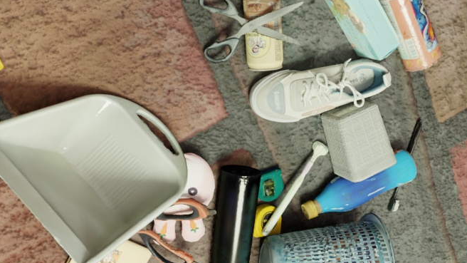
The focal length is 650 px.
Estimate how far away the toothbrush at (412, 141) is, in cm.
122.7
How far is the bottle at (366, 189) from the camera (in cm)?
116.6
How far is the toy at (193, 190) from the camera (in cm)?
104.9
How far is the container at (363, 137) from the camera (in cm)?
112.5
